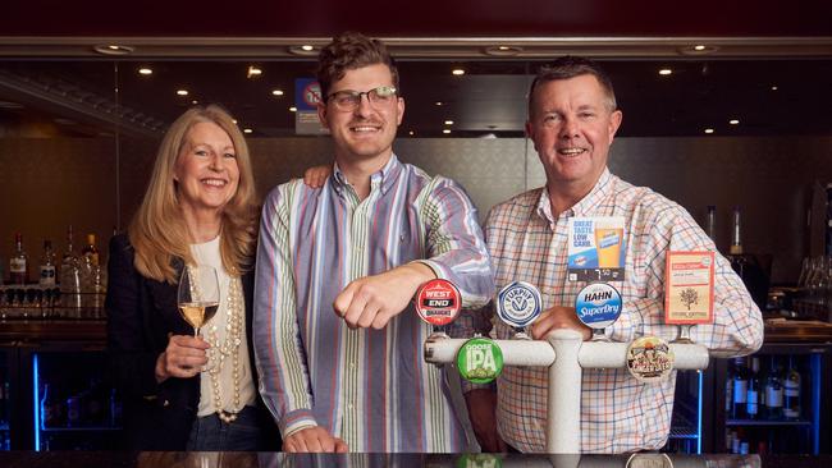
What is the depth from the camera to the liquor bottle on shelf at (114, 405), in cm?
359.7
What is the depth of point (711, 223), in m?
4.08
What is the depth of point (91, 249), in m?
3.88
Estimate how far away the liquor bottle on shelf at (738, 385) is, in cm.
364.5
